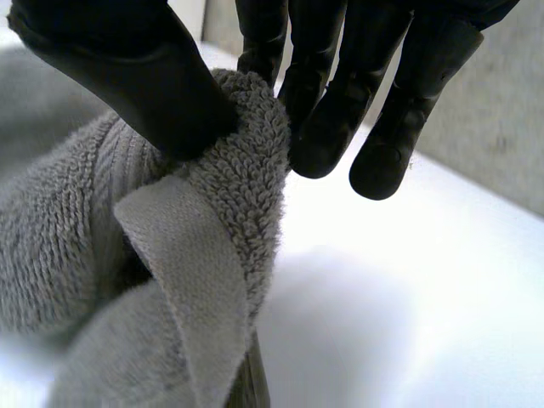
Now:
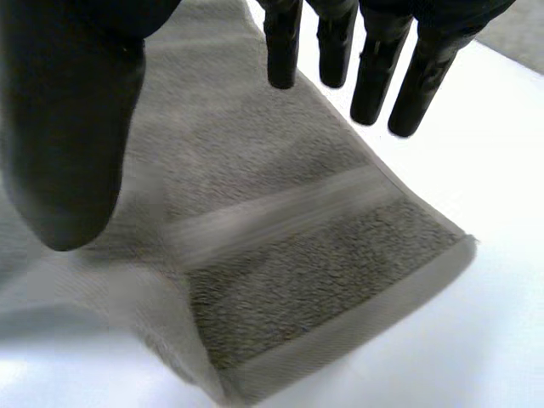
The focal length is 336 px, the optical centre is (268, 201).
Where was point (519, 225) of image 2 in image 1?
out of view
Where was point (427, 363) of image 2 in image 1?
out of view
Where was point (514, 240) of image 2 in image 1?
out of view
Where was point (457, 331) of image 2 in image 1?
out of view
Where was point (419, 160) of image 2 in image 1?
[499, 358]
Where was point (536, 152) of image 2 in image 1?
out of view
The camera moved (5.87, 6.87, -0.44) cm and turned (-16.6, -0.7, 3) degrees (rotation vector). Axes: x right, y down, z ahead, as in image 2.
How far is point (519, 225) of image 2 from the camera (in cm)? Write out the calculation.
In image 1: out of view, so can't triangulate
Depth ~ 25.2 cm
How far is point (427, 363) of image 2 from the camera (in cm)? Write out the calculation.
In image 1: out of view, so can't triangulate
Depth ~ 17.3 cm
